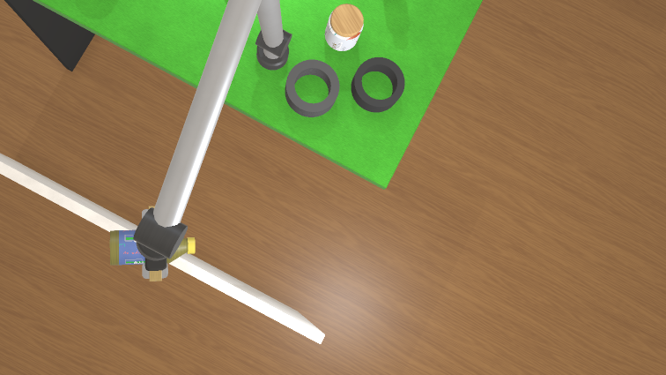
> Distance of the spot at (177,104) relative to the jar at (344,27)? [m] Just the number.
0.85
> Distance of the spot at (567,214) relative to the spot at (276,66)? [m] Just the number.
1.20
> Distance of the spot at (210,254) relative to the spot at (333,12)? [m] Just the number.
0.93
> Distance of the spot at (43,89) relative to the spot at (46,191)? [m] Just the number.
0.90
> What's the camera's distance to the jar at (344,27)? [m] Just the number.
1.35
